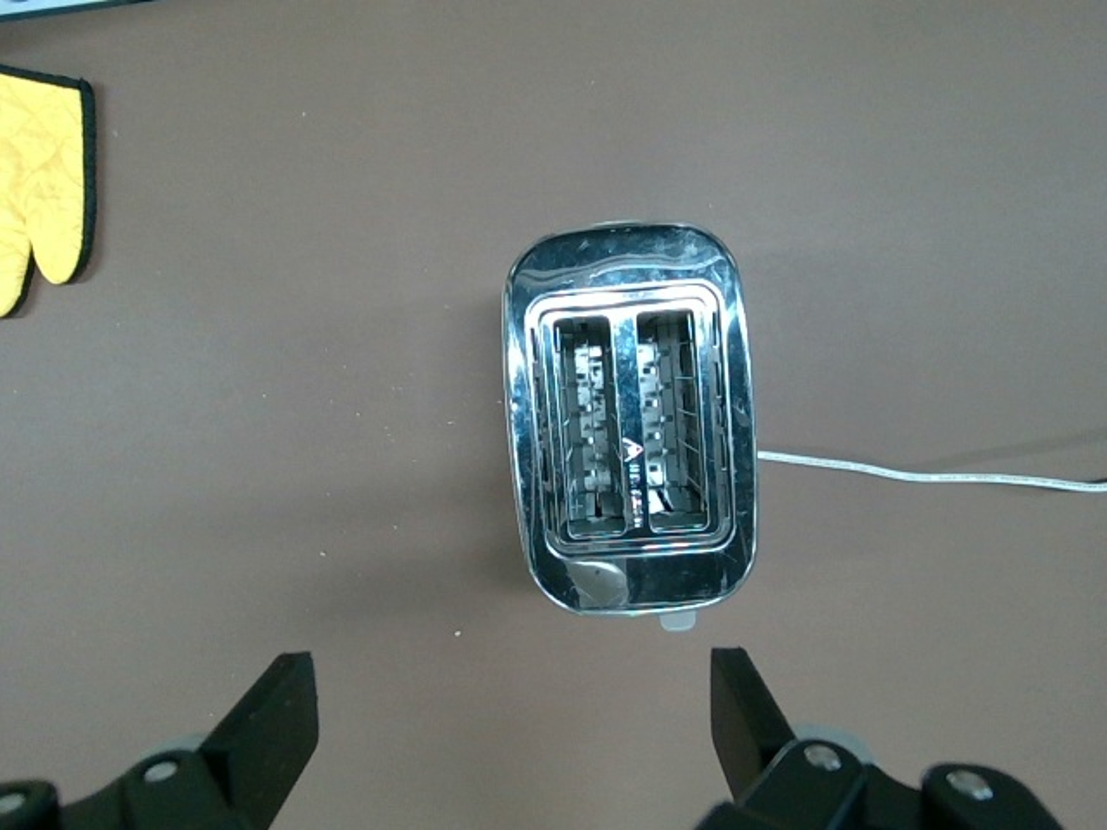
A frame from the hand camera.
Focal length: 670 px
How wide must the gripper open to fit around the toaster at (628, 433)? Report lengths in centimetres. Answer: 15.2 centimetres.
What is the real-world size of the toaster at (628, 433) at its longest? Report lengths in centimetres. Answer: 24.1 centimetres.
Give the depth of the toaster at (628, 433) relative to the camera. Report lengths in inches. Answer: 16.4 inches.
